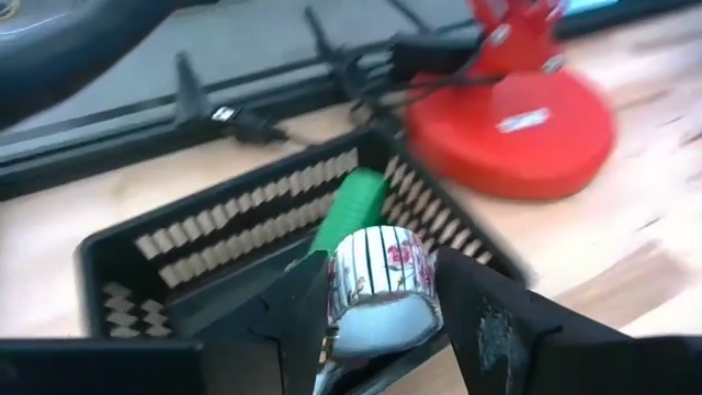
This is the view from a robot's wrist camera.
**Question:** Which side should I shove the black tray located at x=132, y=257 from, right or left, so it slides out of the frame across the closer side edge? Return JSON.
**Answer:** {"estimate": "right"}

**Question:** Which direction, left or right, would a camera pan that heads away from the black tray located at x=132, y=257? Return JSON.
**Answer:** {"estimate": "right"}

